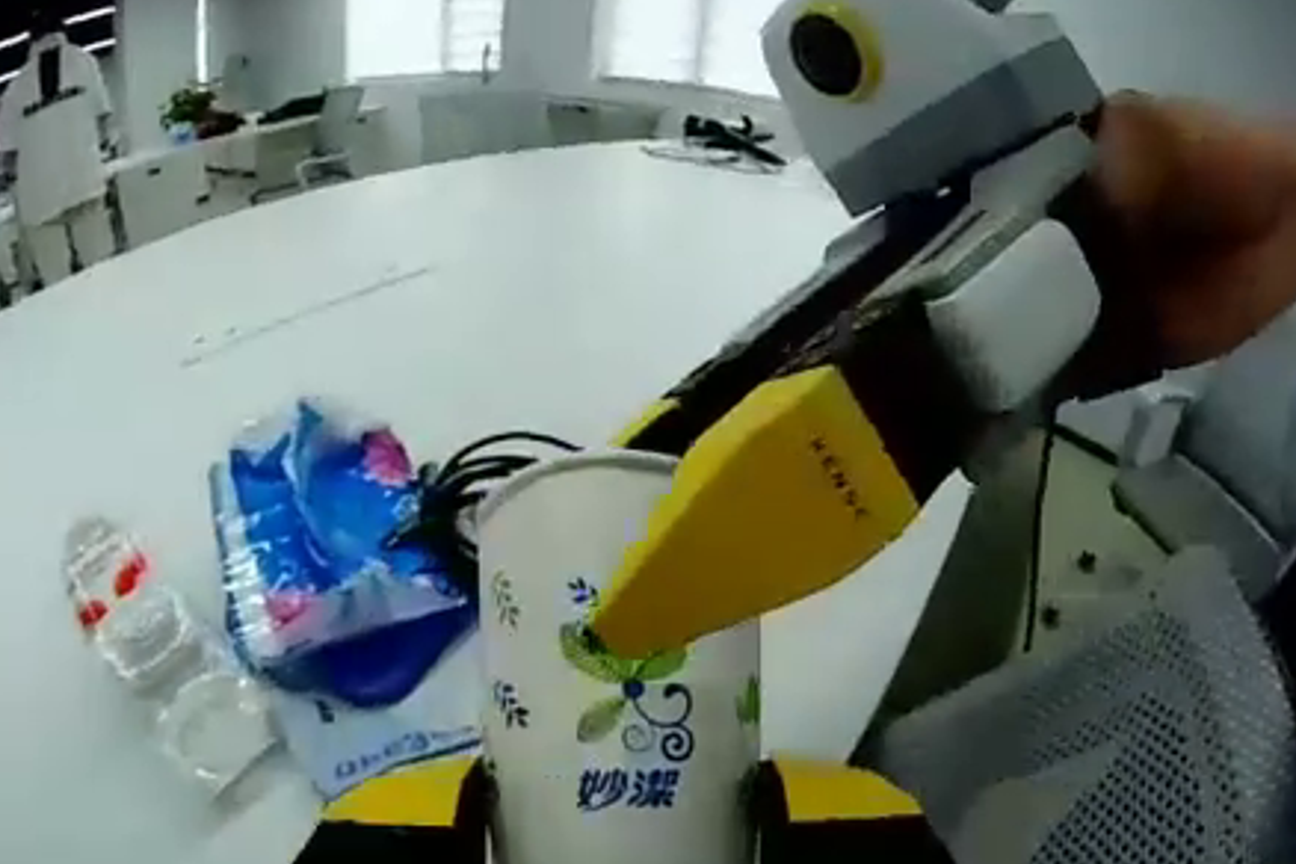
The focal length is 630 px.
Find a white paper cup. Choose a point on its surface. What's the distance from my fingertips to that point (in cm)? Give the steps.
Where the fingertips would meet: pixel (609, 731), depth ≈ 12.4 cm
White paper cup: pixel (646, 761), depth ≈ 9.5 cm
Forward = object depth - fingertip depth = 9.5 - 12.4 = -2.9 cm
Right of the fingertips ≈ 0.7 cm
Down from the fingertips ≈ -0.6 cm
Total distance = √(forward² + right² + down²) = √((-2.9)² + 0.7² + (-0.6)²) = 3.0 cm
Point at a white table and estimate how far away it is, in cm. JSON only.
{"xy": [395, 347], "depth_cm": 48.5}
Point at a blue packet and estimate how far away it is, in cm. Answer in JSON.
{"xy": [321, 569], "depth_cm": 24.2}
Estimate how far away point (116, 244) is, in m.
2.089
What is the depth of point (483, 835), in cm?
9.9
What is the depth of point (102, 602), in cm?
19.1
